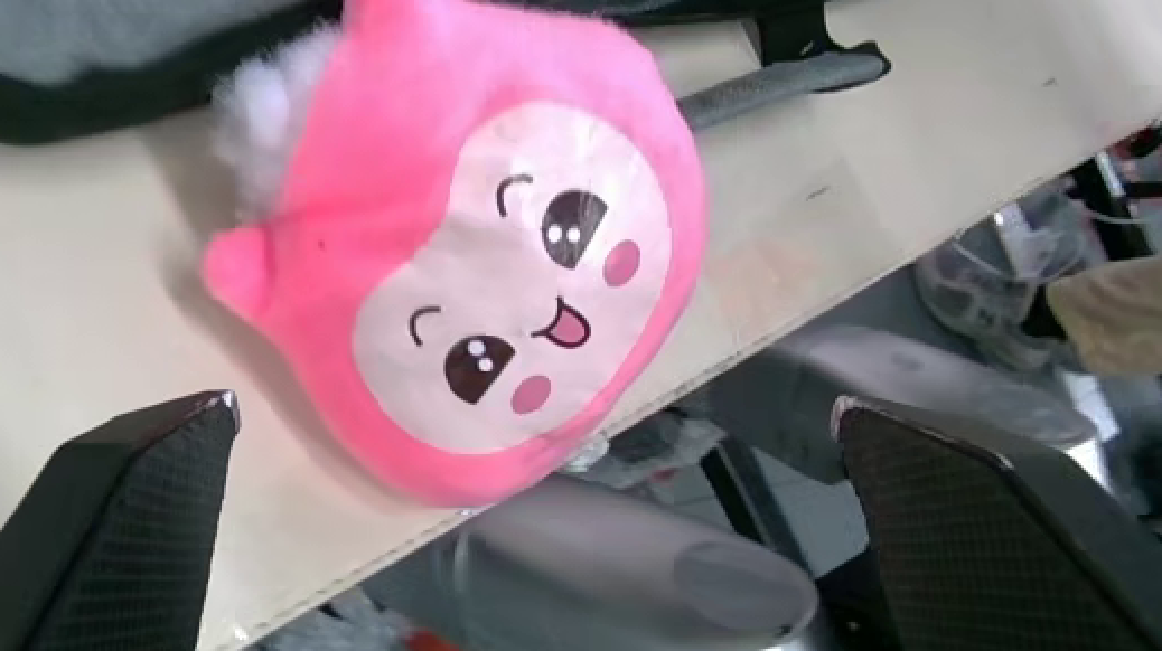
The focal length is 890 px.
Query: How much jaw opening does the pink plush toy require? Give it in cm. Tell me briefly.
Result: The pink plush toy: about 8.8 centimetres.
